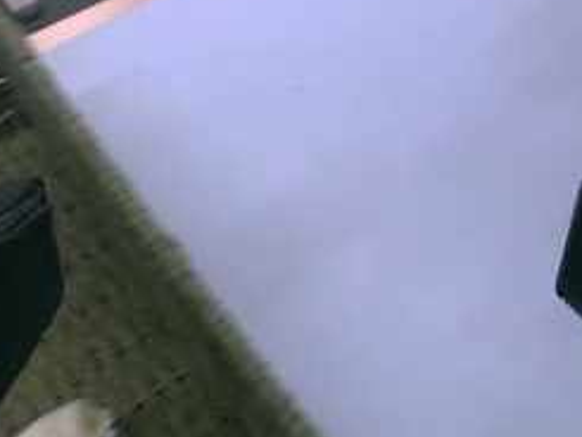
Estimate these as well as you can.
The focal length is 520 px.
range to pixel (48,22)	124.2 centimetres
pixel (561,402) → pixel (200,245) length	17.8 centimetres
distance from camera to pixel (333,388)	22.6 centimetres
pixel (117,298) camera depth	23.6 centimetres
distant one of pixel (561,402), pixel (471,34)	pixel (471,34)
depth reading for pixel (117,312)	23.2 centimetres
viewer distance to pixel (200,245)	25.8 centimetres
